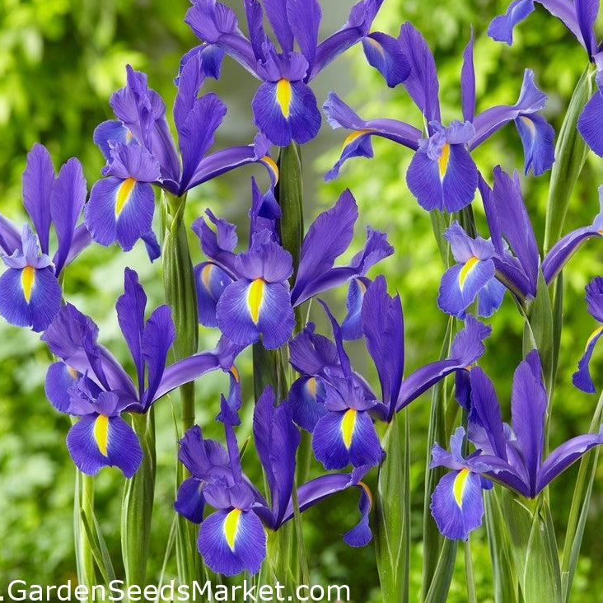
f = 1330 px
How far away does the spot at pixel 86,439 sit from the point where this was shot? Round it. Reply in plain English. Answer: It's 21 inches away.
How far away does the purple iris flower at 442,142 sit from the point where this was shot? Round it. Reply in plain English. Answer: It's 22 inches away.
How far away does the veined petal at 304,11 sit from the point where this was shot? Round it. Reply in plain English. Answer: It's 22 inches away.
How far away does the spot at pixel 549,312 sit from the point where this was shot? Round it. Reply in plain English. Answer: It's 23 inches away.
